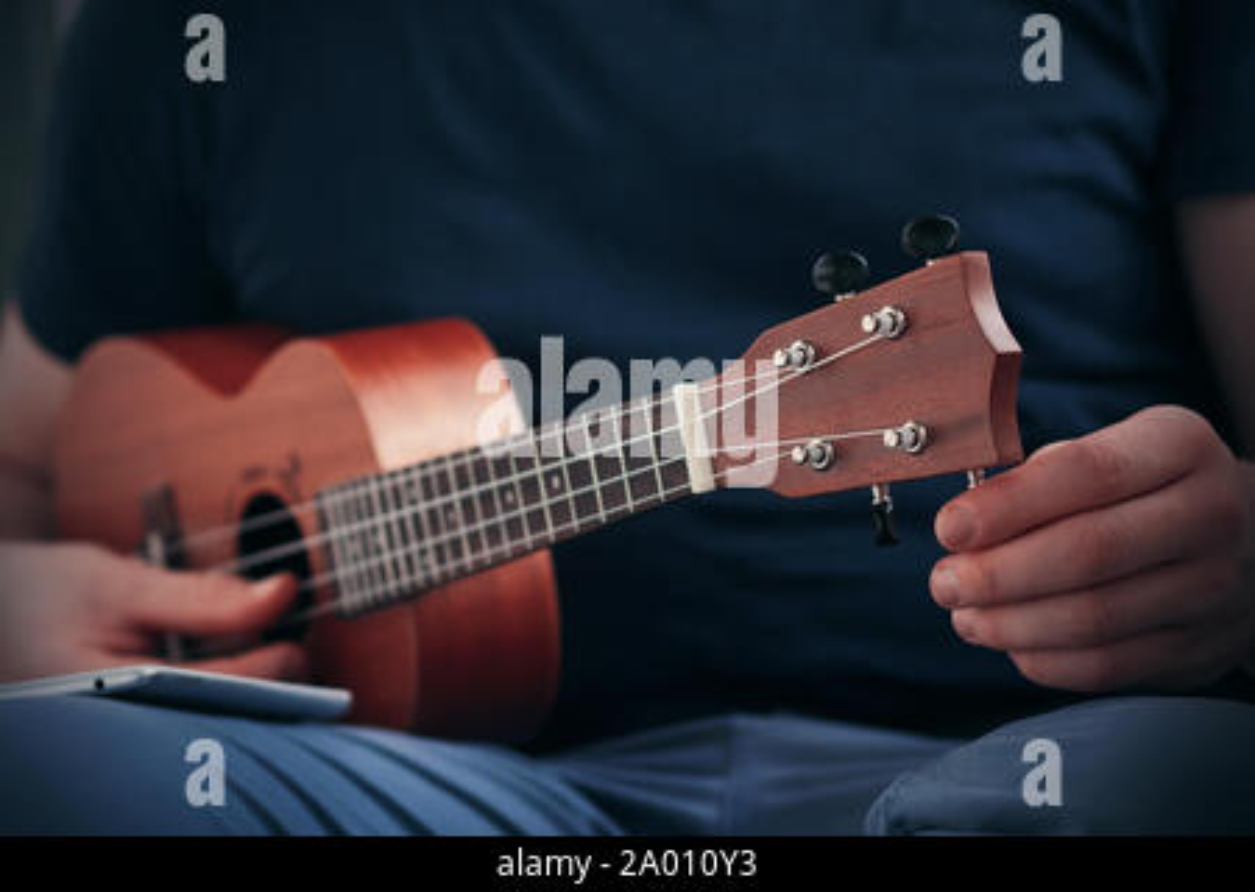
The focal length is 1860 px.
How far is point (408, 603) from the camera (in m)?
0.944
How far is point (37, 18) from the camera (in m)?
1.227
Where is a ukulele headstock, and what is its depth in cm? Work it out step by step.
Location: (877, 386)
Edges: (712, 455), (1010, 333)
Apparent size = sqrt((1010 - 712)^2 + (455 - 333)^2) = 322 px
Real size: about 13.2 cm
Depth = focal length * real size / apparent size = 1860 * 13.2 / 322 = 76.2 cm
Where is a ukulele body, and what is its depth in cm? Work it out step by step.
Location: (294, 450)
Edges: (104, 344), (556, 678)
Apparent size = sqrt((556 - 104)^2 + (678 - 344)^2) = 562 px
Real size: about 30.0 cm
Depth = focal length * real size / apparent size = 1860 * 30.0 / 562 = 99.3 cm
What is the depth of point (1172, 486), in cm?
75.3
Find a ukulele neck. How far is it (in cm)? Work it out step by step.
Location: (500, 500)
Edges: (327, 558), (690, 427)
Apparent size = sqrt((690 - 327)^2 + (558 - 427)^2) = 386 px
Real size: about 18.5 cm
Depth = focal length * real size / apparent size = 1860 * 18.5 / 386 = 89.1 cm
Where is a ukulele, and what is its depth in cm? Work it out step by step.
Location: (489, 511)
Edges: (71, 536), (1008, 394)
Apparent size = sqrt((1008 - 71)^2 + (536 - 394)^2) = 948 px
Real size: about 48.7 cm
Depth = focal length * real size / apparent size = 1860 * 48.7 / 948 = 95.6 cm
